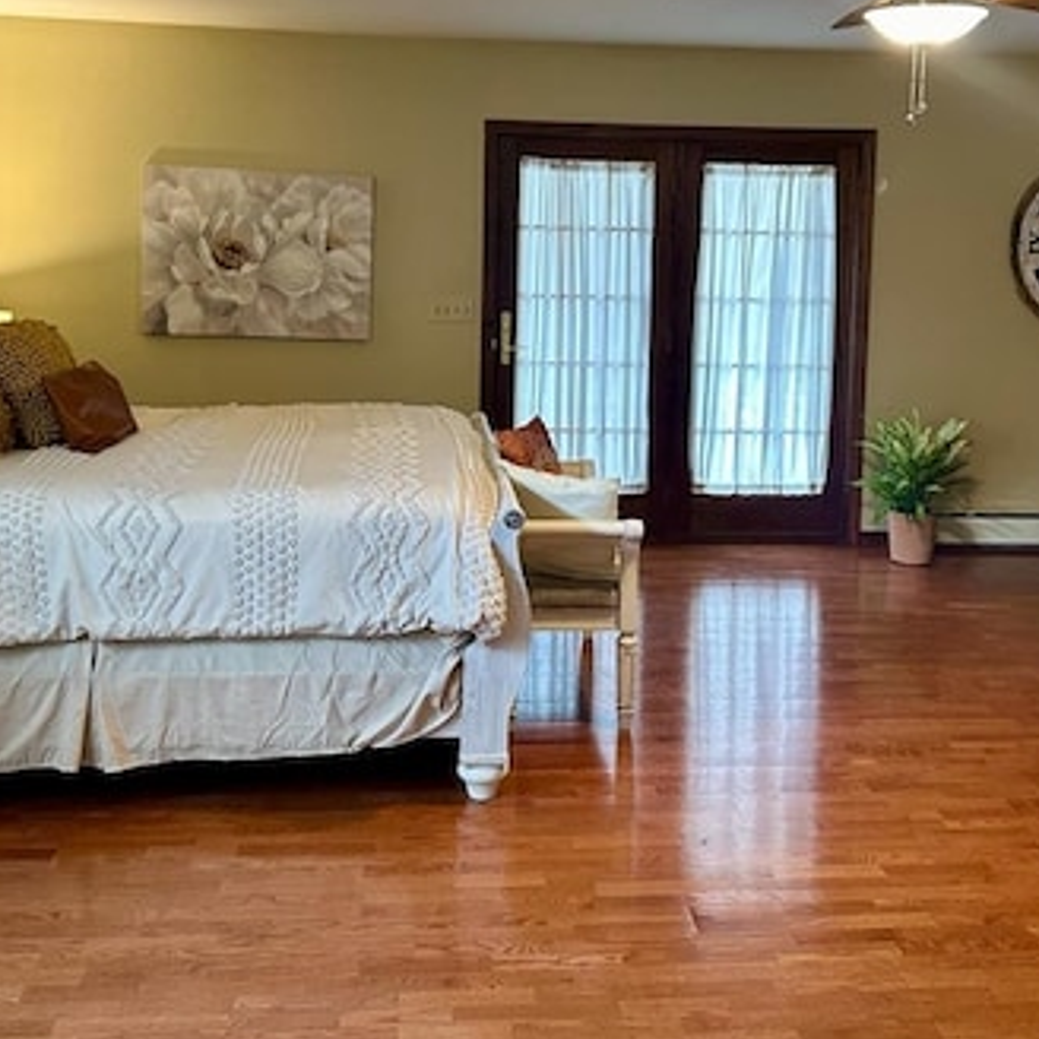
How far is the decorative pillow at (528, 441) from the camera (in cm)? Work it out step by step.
Edges: (533, 416), (553, 473)
Physical size ≈ 20.2 cm
Size in pixels = √((553 - 533)² + (473 - 416)²) = 60 px
Focal length ≈ 1400 px
Distance from the camera = focal length × physical size / size in pixels = 1400 × 20.2 / 60 = 471.3 cm
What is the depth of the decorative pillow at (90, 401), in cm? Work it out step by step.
Edges: (76, 364), (106, 450)
Physical size ≈ 28.2 cm
Size in pixels = √((106 - 76)² + (450 - 364)²) = 91 px
Distance from the camera = focal length × physical size / size in pixels = 1400 × 28.2 / 91 = 433.8 cm
